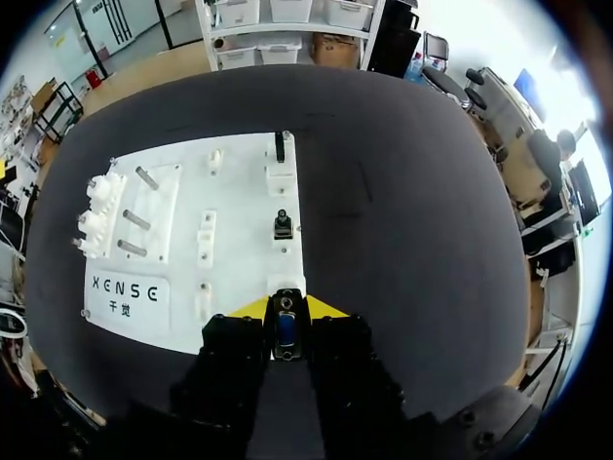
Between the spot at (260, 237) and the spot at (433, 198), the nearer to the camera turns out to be the spot at (260, 237).
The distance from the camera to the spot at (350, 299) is 19 centimeters.
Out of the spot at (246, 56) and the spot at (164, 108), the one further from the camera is the spot at (246, 56).
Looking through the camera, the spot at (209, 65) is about 131 centimeters away.
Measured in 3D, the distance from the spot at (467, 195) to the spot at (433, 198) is 9 centimeters.
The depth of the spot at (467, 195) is 25 centimeters.
